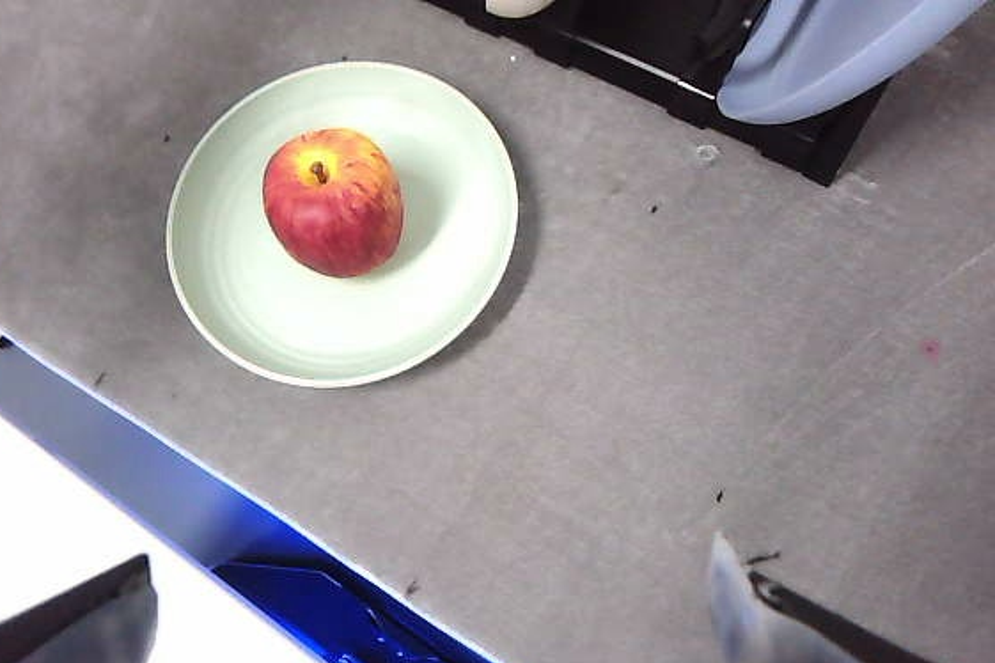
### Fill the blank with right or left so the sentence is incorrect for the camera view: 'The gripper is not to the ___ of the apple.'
right

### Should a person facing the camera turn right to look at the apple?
yes

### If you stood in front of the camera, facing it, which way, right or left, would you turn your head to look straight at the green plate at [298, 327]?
right

